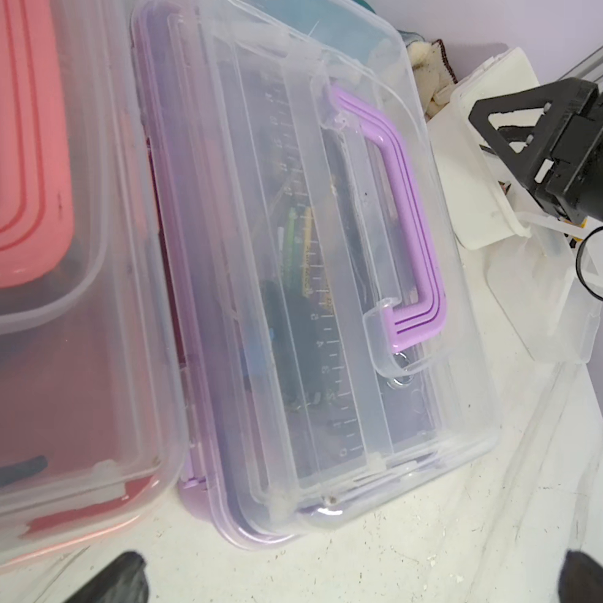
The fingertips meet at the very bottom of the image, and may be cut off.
Would a 0.3 m advance of the TCP along its approach vector fall short of the handle @ (414,322)?
(A) Yes (B) No
(B)
Which side of the fingers is the handle @ (414,322) on, and how far over?
(A) right by 0.031 m (B) left by 0.031 m
(A)
